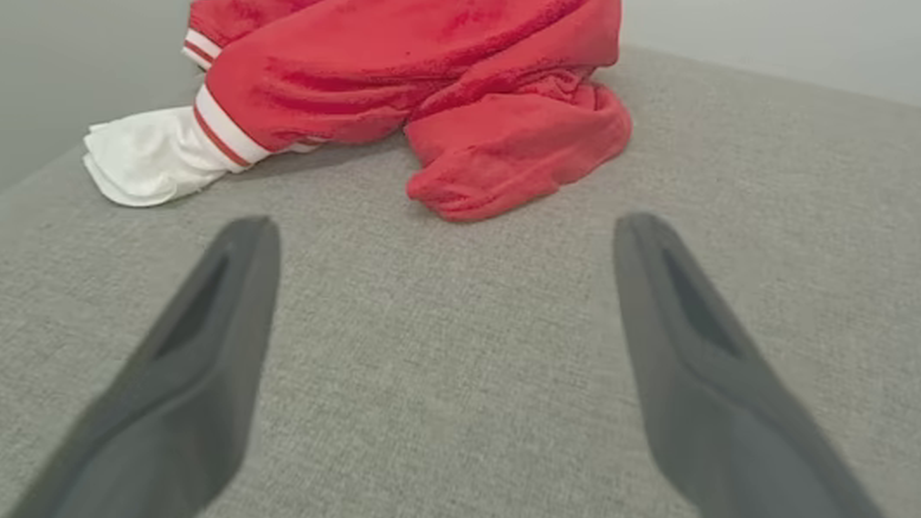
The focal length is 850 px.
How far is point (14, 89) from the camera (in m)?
0.69
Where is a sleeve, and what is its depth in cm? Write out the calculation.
Location: (508, 144)
Edges: (499, 93), (532, 199)
Size in the image = sqrt((532 - 499)**2 + (199 - 93)**2) = 111 px
Physical size ~ 4.7 cm
Distance = focal length * physical size / size in the image = 850 * 4.7 / 111 = 36.0 cm
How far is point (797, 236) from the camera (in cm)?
35.0
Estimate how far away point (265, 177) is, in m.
0.37
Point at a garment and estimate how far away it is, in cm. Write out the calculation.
Location: (454, 45)
Edges: (85, 165), (616, 47)
Size in the image = sqrt((616 - 85)**2 + (165 - 47)**2) = 544 px
Physical size ~ 24.8 cm
Distance = focal length * physical size / size in the image = 850 * 24.8 / 544 = 38.8 cm
